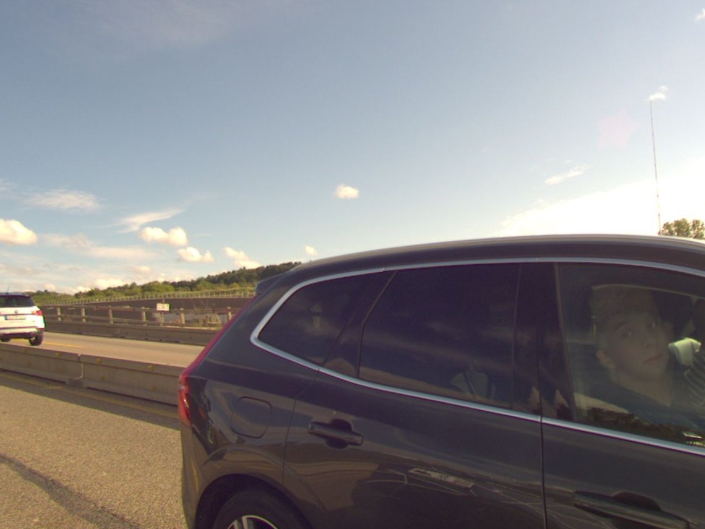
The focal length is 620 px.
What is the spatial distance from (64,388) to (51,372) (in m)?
1.11

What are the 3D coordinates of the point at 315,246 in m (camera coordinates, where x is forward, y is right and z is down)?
(2.58, -0.15, -0.07)

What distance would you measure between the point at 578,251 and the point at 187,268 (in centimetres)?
188

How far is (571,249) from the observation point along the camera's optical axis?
9.59 feet

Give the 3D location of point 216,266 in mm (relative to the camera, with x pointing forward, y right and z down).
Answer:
(3124, -685, 11)

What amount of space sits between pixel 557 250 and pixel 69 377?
908 centimetres

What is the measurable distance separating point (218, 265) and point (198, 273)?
0.13 m

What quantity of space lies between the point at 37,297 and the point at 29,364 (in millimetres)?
5741

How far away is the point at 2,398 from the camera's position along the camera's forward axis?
8792mm

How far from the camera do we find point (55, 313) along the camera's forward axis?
1643 centimetres

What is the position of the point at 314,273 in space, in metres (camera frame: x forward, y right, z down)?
(2.48, -0.15, 0.04)

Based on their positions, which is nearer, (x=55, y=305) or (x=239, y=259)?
(x=239, y=259)

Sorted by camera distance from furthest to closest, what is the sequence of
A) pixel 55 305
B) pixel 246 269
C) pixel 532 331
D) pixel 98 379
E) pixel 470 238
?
pixel 55 305 > pixel 98 379 > pixel 246 269 > pixel 532 331 > pixel 470 238

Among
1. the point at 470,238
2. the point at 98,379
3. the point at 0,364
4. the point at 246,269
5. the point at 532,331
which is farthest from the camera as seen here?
the point at 0,364

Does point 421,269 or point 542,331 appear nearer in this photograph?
point 421,269

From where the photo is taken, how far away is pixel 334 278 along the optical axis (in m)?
2.37

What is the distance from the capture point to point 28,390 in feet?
31.1

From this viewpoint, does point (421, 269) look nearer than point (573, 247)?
Yes

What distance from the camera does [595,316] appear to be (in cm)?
164

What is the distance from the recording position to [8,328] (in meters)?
15.7

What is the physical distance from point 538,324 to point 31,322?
1604 centimetres

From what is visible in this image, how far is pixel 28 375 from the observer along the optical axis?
11.1 m

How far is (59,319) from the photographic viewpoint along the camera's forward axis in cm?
1659
